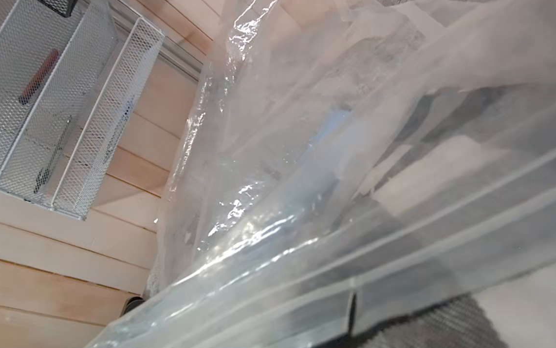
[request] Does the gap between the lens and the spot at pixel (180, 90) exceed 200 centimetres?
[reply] No.
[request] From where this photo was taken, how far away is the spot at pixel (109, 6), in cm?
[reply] 60.3 centimetres.
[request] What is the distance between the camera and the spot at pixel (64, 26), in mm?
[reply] 567 millimetres.
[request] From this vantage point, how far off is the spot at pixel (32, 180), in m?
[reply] 0.527 metres.
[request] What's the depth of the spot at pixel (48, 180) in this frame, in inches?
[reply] 21.3 inches.
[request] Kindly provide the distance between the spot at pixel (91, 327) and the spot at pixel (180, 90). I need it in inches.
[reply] 18.4 inches.
